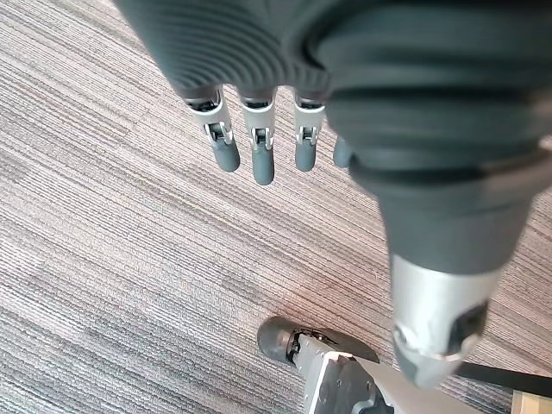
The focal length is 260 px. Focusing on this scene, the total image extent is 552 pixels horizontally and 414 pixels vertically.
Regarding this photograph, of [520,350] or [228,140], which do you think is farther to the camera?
[520,350]

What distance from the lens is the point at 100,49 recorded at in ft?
1.606

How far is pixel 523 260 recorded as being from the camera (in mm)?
541

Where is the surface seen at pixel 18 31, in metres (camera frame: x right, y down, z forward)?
(-0.492, -0.341, 0.464)

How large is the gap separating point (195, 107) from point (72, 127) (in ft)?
1.562

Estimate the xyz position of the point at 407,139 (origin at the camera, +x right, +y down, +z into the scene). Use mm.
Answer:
(22, -14, 46)

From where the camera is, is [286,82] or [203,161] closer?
[286,82]

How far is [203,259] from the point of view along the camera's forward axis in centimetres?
43.6

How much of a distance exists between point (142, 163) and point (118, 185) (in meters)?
0.054

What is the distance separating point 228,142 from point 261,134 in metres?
0.021

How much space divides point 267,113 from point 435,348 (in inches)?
4.72

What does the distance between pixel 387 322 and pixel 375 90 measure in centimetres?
48.9

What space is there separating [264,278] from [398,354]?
38.3 centimetres

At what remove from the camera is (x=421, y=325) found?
2.37 inches

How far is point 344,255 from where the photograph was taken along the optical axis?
477mm

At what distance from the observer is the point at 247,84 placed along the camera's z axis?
0.081 m

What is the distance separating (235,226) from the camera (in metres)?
0.457

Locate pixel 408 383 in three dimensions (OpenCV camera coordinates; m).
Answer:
(0.086, 0.116, 0.180)

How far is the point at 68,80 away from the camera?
46.3 centimetres

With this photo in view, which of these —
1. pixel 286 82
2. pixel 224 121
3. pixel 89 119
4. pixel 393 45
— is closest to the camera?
pixel 393 45

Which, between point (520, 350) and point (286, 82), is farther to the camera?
point (520, 350)

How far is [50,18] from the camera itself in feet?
1.589

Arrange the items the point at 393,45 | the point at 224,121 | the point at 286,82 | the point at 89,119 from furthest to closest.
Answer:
1. the point at 89,119
2. the point at 224,121
3. the point at 286,82
4. the point at 393,45
